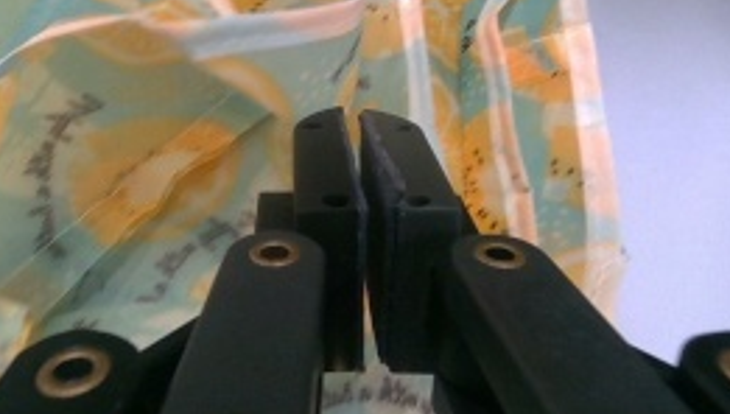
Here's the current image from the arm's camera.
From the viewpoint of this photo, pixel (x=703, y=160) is twenty-five centimetres away.
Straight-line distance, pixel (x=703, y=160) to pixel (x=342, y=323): twenty-one centimetres.
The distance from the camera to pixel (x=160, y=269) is fifteen centimetres.
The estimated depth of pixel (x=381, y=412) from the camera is thirteen centimetres.
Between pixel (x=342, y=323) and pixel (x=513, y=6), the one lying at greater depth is pixel (x=513, y=6).
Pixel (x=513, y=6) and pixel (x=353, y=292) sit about thirteen centimetres from each other.
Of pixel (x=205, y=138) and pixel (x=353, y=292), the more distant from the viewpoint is pixel (x=205, y=138).
